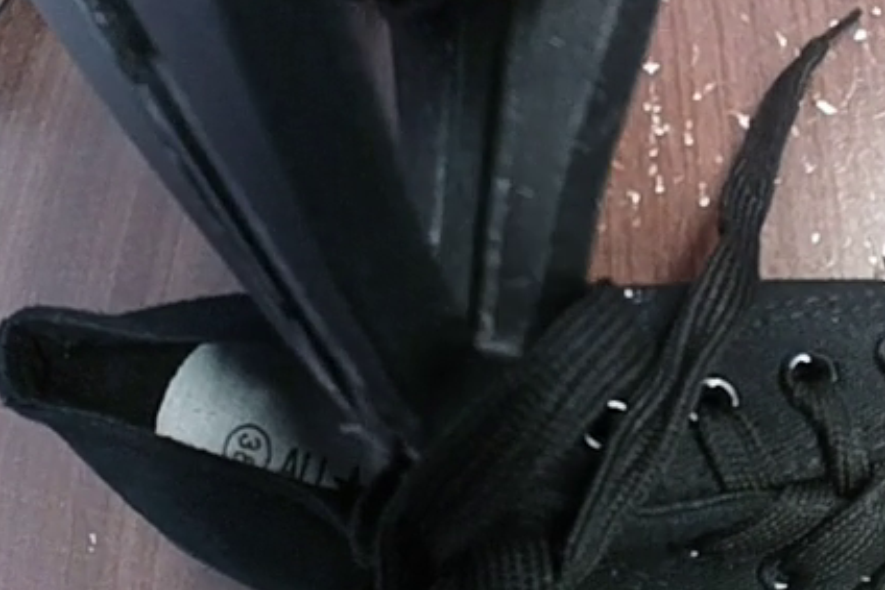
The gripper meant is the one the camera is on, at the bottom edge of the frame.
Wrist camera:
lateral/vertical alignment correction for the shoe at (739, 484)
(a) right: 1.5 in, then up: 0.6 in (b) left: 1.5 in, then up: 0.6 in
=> a
